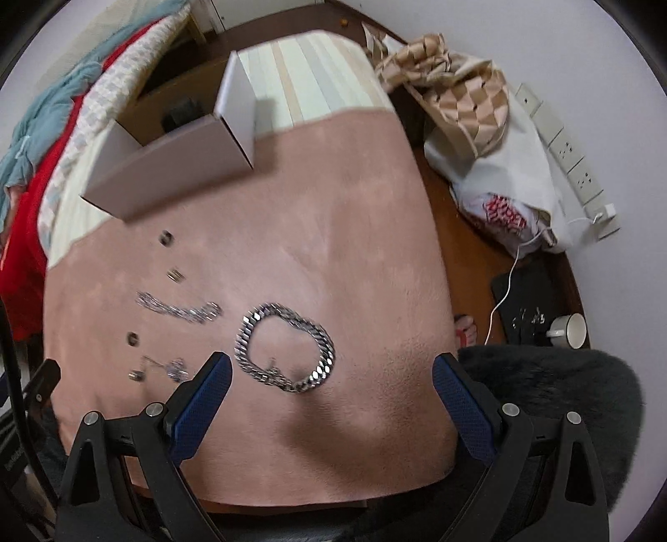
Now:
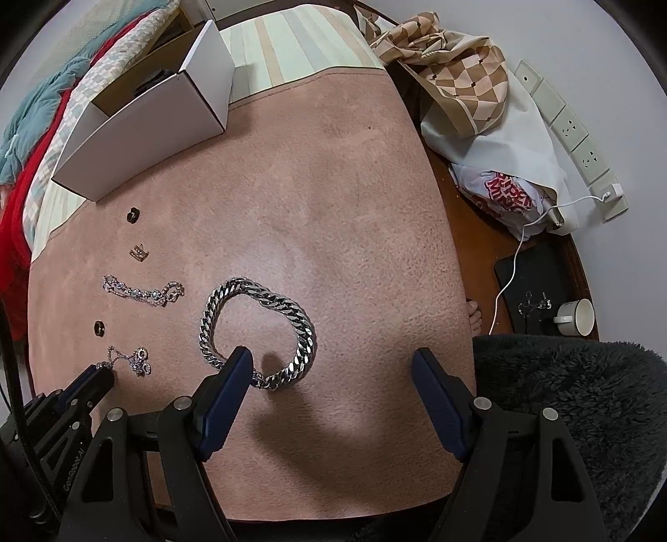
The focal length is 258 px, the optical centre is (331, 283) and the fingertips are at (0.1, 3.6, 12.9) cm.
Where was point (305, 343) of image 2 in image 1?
[326, 356]
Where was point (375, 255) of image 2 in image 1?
[382, 287]
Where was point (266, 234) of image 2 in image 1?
[294, 267]
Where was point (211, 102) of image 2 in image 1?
[242, 143]
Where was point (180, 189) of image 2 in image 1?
[213, 220]
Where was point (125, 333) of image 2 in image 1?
[161, 345]
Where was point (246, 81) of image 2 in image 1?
[269, 115]
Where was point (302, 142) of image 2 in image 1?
[322, 185]
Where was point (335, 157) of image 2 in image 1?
[351, 201]
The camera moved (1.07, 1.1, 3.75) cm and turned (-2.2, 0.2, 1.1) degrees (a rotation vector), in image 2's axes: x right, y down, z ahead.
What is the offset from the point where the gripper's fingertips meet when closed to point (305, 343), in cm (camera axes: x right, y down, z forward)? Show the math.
In image 1: (326, 356)
Lens distortion: small
Without the rotation = (326, 356) rotated by (2.2, -0.2, -1.1) degrees = (326, 346)
Shift in x = 326 - 305 = 21 px
Pixels from centre = 326 - 331 = -5 px
Depth = (focal length * move right - pixels from centre * move ahead) / shift = (258 * 1.07 - (-5) * 3.75) / 21 = (276.06 - (-18.75)) / 21 = 294.81 / 21 = 14.0 cm
Right of the camera = (x - centre x) * depth / focal length = (305 - 331) * 14.0 / 258 = -1.4 cm
Down from the camera = (y - centre y) * depth / focal length = (343 - 283) * 14.0 / 258 = 3.3 cm
From the fingertips = (right, down, depth) - fingertips = (-1.4, 3.3, 14.0) - (0.1, 3.6, 12.9) = (-1.5, -0.3, 1.1) cm
Between the fingers? maybe
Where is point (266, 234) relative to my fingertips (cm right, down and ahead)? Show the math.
In image 1: (294, 267)
Lens distortion: small
Without the rotation = (294, 267) rotated by (2.2, -0.2, -1.1) degrees = (293, 258)
Shift in x = 293 - 266 = 27 px
Pixels from centre = 293 - 331 = -38 px
Depth = (focal length * move right - pixels from centre * move ahead) / shift = (258 * 1.07 - (-38) * 3.75) / 27 = (276.06 - (-142.5)) / 27 = 418.56 / 27 = 15.5 cm
Right of the camera ≈ -4.1 cm
Down from the camera ≈ -3.0 cm
From the fingertips = (right, down, depth) - fingertips = (-4.1, -3.0, 15.5) - (0.1, 3.6, 12.9) = (-4.2, -6.6, 2.6) cm
Between the fingers? no
